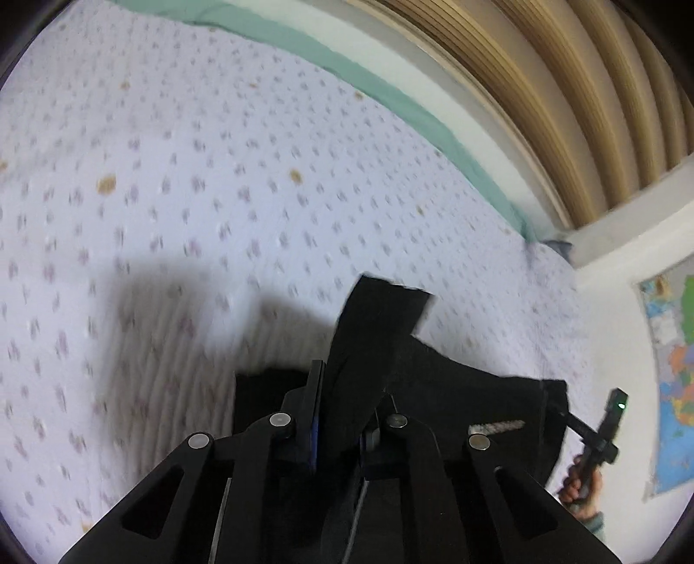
- Out of point 438,231 and point 274,303, which is closer in?
- point 274,303
- At what distance from the camera does point 285,311 appear?
- 25.8 centimeters
- In this picture, how far from the camera is point 176,421?
- 16.4 centimeters
- In this picture, how far from the camera is point 260,73?
- 32.6 centimeters
